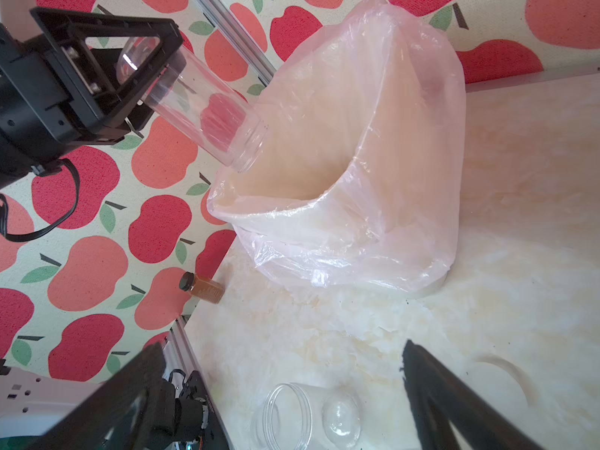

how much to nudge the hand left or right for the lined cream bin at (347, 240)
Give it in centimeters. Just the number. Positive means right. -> 4.9
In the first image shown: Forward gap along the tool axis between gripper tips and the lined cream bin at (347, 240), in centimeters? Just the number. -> 10.2
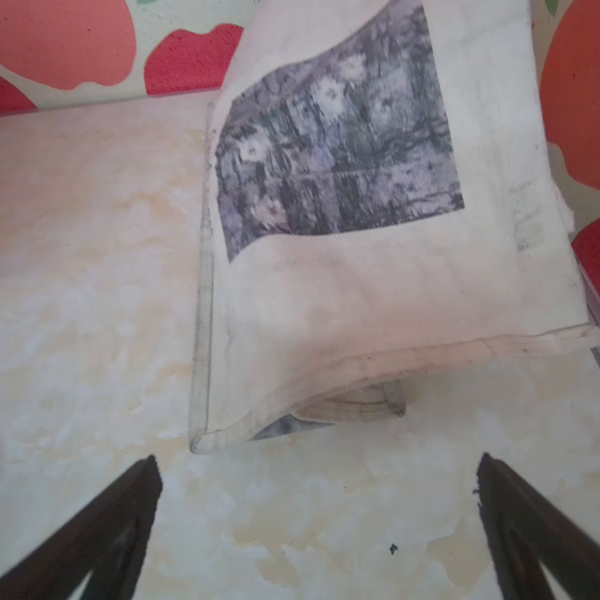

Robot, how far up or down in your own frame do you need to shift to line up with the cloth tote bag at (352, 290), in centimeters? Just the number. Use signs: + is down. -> -0.2
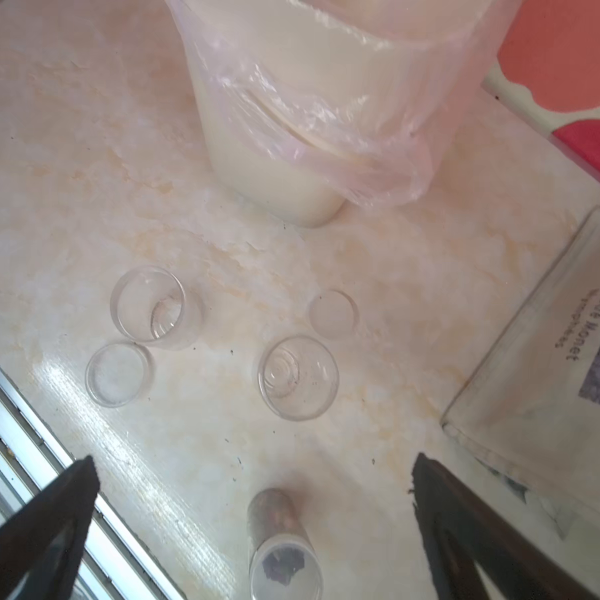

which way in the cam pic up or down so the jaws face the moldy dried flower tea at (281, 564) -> down
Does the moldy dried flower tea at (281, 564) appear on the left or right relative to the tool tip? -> right
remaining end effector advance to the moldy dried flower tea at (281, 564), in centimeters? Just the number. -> 7.8
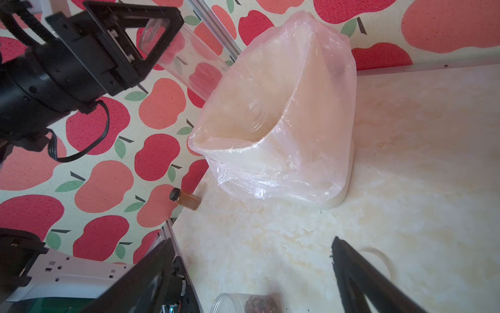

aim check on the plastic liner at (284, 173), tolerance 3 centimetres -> nope
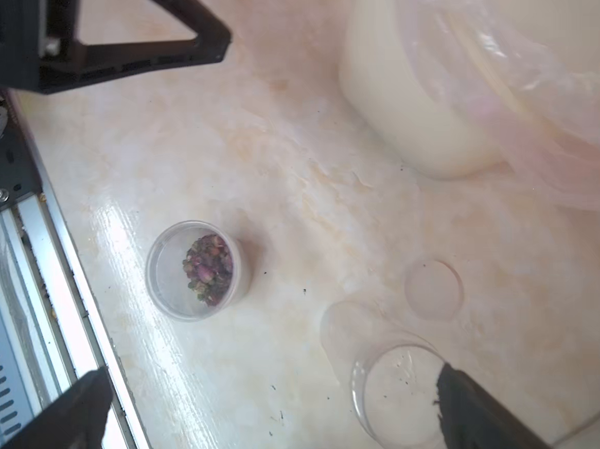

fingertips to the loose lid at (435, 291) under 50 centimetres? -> yep
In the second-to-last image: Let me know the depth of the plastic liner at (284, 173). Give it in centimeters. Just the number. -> 20.2
